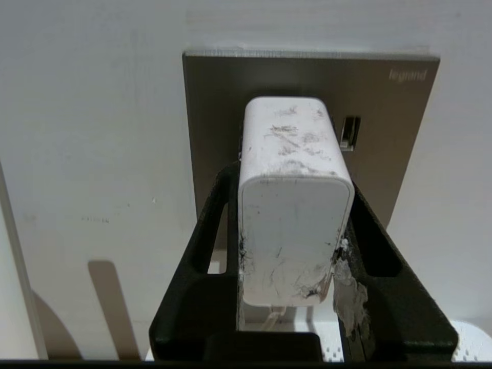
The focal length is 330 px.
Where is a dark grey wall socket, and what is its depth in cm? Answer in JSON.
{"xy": [386, 127], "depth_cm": 12.8}
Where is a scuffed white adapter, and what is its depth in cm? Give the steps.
Location: (294, 204)
Endpoints: (238, 201), (352, 203)
Span in pixels = sqrt((352 - 238)^2 + (203 - 201)^2) = 114 px
Physical span ≈ 3.1 cm
Depth = focal length * physical span / span in pixels = 330 * 3.1 / 114 = 9.0 cm
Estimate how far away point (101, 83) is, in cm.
12.5
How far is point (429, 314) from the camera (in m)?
0.068
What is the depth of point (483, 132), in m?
0.139
